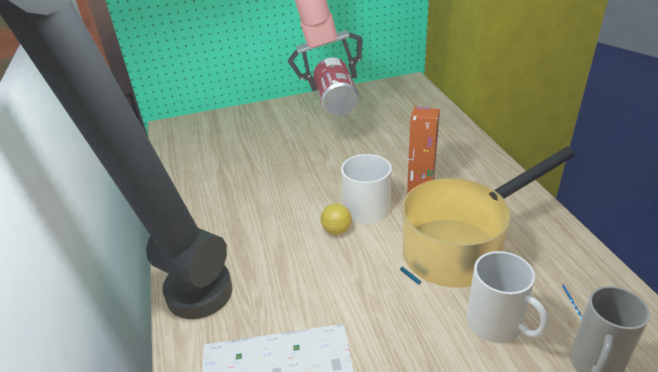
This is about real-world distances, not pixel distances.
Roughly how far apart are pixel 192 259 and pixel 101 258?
0.248 metres

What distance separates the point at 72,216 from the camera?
0.778m

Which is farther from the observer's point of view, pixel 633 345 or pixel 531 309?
pixel 531 309

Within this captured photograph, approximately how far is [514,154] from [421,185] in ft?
3.649

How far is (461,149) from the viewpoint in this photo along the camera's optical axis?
114.6cm

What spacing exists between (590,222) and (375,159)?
57.83 inches

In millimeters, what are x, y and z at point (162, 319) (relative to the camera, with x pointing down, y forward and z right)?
(209, 811, -260)

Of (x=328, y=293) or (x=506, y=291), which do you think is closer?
(x=506, y=291)

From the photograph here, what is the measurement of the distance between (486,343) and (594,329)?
0.494 feet

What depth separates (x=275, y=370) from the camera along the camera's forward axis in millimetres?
726

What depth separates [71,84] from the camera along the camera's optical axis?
52.6cm

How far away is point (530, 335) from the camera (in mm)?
716

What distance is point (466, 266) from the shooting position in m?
0.798

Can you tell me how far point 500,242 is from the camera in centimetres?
80.2

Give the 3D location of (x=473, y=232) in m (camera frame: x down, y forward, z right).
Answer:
(0.082, 0.924, 0.258)

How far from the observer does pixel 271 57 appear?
1323 mm

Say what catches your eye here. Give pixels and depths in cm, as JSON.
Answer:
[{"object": "can", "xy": [335, 87], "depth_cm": 98.2}, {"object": "mug", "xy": [370, 194], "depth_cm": 92.4}, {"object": "ball", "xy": [336, 218], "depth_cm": 90.8}]

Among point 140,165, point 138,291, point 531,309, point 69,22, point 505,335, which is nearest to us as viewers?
point 69,22
